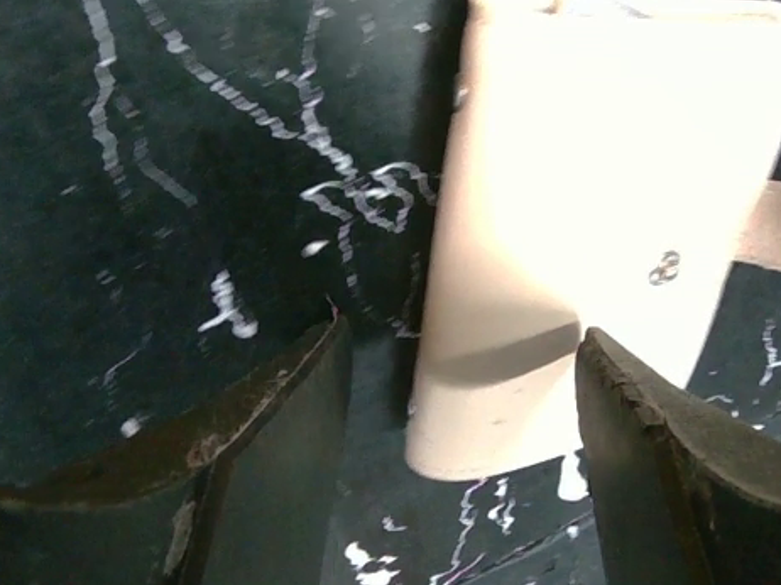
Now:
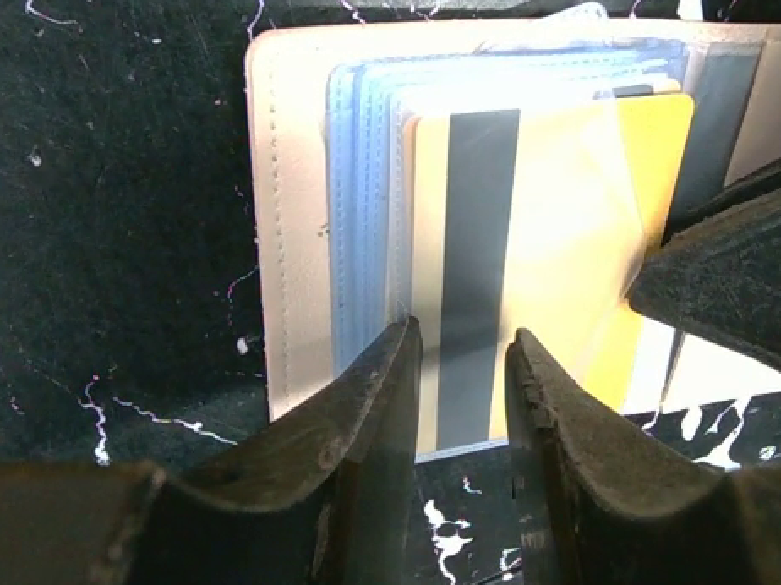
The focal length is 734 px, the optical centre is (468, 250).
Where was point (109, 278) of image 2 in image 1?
out of view
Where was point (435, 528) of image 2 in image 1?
[359, 567]
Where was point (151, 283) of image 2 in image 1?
[17, 379]
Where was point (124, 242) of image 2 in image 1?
out of view
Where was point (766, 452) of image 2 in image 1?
hidden
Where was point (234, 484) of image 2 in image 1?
on the gripper
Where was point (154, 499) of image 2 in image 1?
on the gripper
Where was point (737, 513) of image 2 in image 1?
on the gripper
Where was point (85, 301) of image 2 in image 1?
out of view
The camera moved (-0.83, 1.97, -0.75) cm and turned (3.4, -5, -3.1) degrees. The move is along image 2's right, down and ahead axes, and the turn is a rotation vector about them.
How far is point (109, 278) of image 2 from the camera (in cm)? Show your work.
Match in image 1: out of view, so can't triangulate
Depth ~ 13.4 cm
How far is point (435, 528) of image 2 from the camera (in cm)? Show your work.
Match in image 1: (359, 567)
Lens distortion: small
Corrected for the turn = (359, 567) rotated by (-3.4, 5, 3.1) degrees = (403, 612)
Disparity in y = 612 - 528 = 84 px
Pixels from centre = 612 - 250 = 362 px
Depth = (focal length * move down - pixels from centre * move ahead) / disparity = (734 * 1.97 - 362 * (-0.75)) / 84 = (1445.98 - (-271.5)) / 84 = 1717.48 / 84 = 20.4 cm
